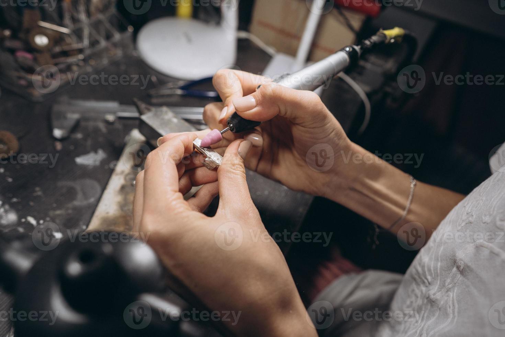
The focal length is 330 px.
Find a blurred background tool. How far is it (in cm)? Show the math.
Position in the image: (105, 112)
Endpoints: (51, 115), (202, 109)
Size in the image = √((202 - 51)² + (115 - 109)²) = 151 px
Actual size ≈ 16.1 cm
Distance from the camera = focal length · actual size / size in the image = 330 · 16.1 / 151 = 35.2 cm
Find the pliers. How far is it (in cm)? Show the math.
Position in the image: (183, 89)
Endpoints: (147, 92), (216, 91)
Size in the image = √((216 - 147)² + (92 - 91)²) = 69 px
Actual size ≈ 8.1 cm
Distance from the camera = focal length · actual size / size in the image = 330 · 8.1 / 69 = 38.7 cm
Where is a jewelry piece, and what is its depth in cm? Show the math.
Position in the image: (408, 203)
Endpoints: (390, 230), (415, 180)
Size in the image = √((415 - 390)² + (230 - 180)²) = 56 px
Actual size ≈ 5.7 cm
Distance from the camera = focal length · actual size / size in the image = 330 · 5.7 / 56 = 33.6 cm
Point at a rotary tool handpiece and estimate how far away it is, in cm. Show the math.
Position in the image: (303, 81)
Endpoints: (223, 131), (357, 48)
Size in the image = √((357 - 223)² + (131 - 48)²) = 158 px
Actual size ≈ 12.9 cm
Distance from the camera = focal length · actual size / size in the image = 330 · 12.9 / 158 = 26.9 cm
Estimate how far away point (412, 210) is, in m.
0.34
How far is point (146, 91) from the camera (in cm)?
39.7
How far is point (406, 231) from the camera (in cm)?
34.1
